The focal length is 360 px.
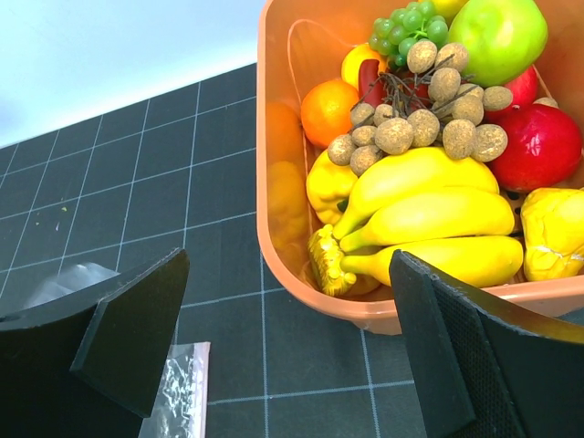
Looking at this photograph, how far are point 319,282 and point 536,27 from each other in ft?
0.836

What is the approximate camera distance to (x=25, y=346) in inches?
2.40

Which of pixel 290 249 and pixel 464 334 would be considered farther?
pixel 290 249

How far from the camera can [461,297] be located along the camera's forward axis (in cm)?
9.3

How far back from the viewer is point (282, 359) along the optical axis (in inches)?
14.32

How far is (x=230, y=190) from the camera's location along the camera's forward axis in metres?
0.491

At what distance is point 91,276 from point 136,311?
1.500 ft

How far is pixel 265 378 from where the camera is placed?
361 mm

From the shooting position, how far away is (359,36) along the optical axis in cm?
44.5

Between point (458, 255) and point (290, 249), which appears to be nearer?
point (458, 255)

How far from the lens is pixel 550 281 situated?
0.177 m

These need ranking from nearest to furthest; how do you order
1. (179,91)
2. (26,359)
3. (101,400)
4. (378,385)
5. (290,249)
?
1. (26,359)
2. (101,400)
3. (290,249)
4. (378,385)
5. (179,91)

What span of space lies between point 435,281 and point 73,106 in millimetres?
779

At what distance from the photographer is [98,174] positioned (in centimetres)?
59.5

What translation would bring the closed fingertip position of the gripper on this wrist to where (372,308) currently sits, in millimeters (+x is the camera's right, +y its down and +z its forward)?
(46, 31, 46)

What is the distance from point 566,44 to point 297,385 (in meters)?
0.396

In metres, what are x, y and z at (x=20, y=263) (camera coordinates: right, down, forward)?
(-0.425, 0.070, 0.550)

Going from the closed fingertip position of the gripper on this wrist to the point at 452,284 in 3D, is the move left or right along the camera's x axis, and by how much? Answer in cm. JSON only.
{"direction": "right", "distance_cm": 4.9}

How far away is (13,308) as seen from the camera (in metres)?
0.509

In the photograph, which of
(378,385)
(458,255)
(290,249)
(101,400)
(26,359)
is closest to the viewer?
(26,359)

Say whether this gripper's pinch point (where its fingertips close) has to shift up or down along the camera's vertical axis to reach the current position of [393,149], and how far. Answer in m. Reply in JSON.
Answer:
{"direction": "up", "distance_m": 0.067}

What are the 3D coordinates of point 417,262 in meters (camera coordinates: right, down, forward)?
(0.045, 0.016, 0.128)

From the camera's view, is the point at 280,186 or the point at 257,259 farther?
the point at 257,259

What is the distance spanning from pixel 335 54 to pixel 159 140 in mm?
317

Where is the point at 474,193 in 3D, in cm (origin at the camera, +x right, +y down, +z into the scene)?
(13.1, -1.8, 25.7)

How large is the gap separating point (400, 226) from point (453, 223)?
3.6 cm

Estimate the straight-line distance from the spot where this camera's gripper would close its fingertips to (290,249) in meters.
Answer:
0.128
